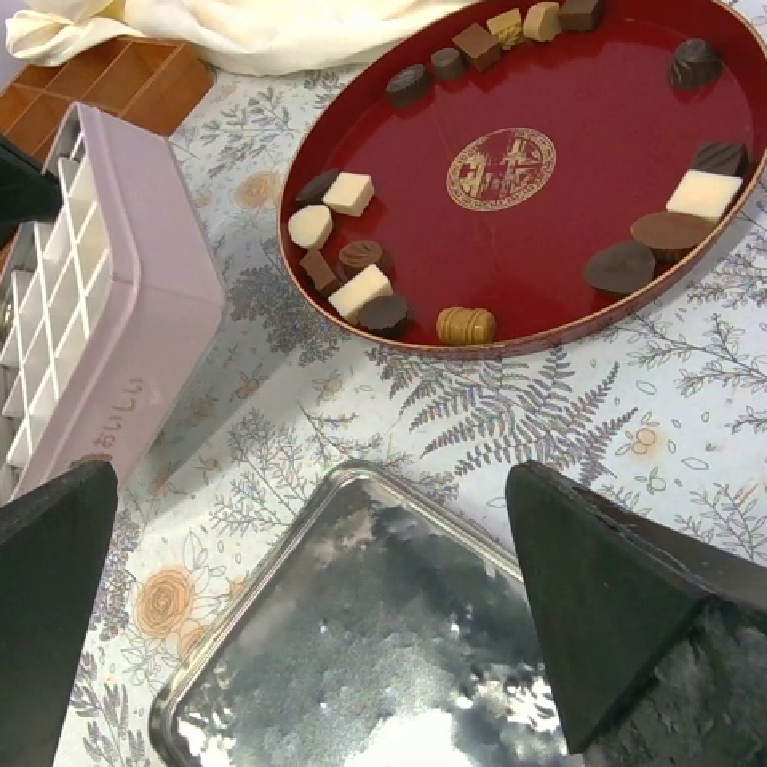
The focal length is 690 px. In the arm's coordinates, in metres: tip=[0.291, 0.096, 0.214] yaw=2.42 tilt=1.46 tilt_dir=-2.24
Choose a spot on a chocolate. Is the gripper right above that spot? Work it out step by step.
Chocolate: at (620, 267)
Going straight down, the gripper lands at: (512, 659)
Error right in the image: about 0.088 m
Error up in the image: about 0.179 m
Image right, in the arm's axes = (cos(yaw), sin(yaw)) = (cos(2.42), sin(2.42)) = (-0.751, 0.661)
Image up, in the arm's axes = (-sin(yaw), cos(yaw)) = (-0.661, -0.751)
Move = error right * image right + error up * image up = 0.088 * (-0.751, 0.661) + 0.179 * (-0.661, -0.751) = (-0.184, -0.076) m
Goal = tip + move = (0.291, 0.096) + (-0.184, -0.076) = (0.107, 0.020) m
Distance to move = sqrt((-0.184)^2 + (-0.076)^2) = 0.199 m
Lined up (within 0.02 m)? 0.199 >= 0.02, so no
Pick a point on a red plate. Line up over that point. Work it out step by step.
Red plate: at (494, 243)
Going straight down, the gripper lands at: (512, 659)
Error right in the image: about 0.027 m (measured parallel to the ground, though from here the point appears left of the landing spot)
Error up in the image: about 0.236 m
Image right, in the arm's axes = (cos(yaw), sin(yaw)) = (cos(2.42), sin(2.42)) = (-0.751, 0.661)
Image up, in the arm's axes = (-sin(yaw), cos(yaw)) = (-0.661, -0.751)
Move = error right * image right + error up * image up = 0.027 * (-0.751, 0.661) + 0.236 * (-0.661, -0.751) = (-0.176, -0.159) m
Goal = tip + move = (0.291, 0.096) + (-0.176, -0.159) = (0.115, -0.063) m
Distance to move = sqrt((-0.176)^2 + (-0.159)^2) = 0.237 m
Lined up to begin with (within 0.02 m)? 0.237 >= 0.02, so no
